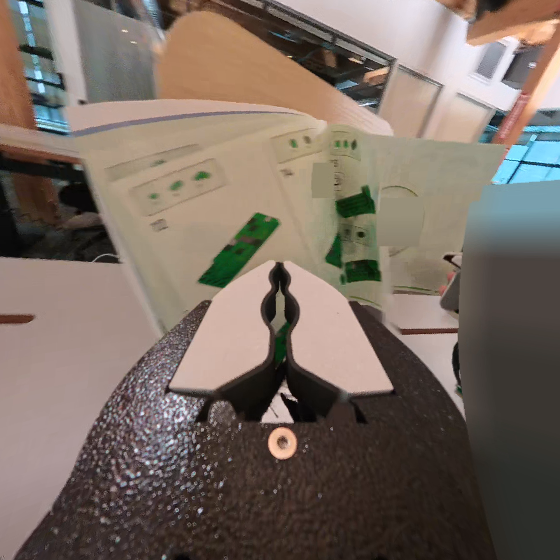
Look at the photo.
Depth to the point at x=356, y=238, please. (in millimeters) Somewhere near 199 millimeters.
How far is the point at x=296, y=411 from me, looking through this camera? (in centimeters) 30.8 centimeters from the camera.
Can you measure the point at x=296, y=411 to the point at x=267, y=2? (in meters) I'd say 4.063 meters.
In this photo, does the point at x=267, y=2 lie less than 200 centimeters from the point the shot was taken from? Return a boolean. false
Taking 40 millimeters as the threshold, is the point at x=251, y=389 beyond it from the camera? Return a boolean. true
